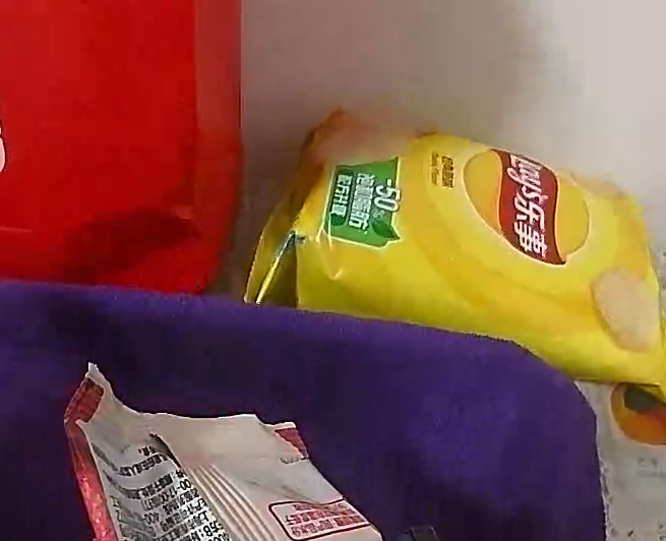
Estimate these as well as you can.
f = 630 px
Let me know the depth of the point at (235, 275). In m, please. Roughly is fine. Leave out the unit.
0.26
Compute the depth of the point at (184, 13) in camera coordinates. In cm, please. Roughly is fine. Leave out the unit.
16
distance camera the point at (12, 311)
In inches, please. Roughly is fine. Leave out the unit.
8
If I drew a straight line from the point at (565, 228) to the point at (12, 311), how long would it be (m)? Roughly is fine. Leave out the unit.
0.22
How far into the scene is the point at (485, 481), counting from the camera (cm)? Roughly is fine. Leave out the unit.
19
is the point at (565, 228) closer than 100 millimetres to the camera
no
